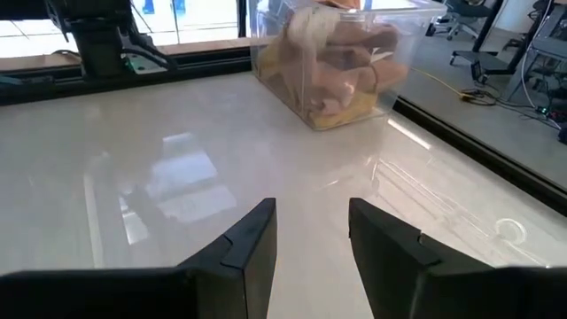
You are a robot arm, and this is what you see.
Query: i need the depth for point column 109, row 159
Result: 31.2 cm
Query: Which one is deeper in the image, point column 304, row 203 or point column 470, row 14?
Result: Point column 470, row 14
Query: Which is more close to camera, point column 293, row 215 or point column 265, row 206?
Result: Point column 265, row 206
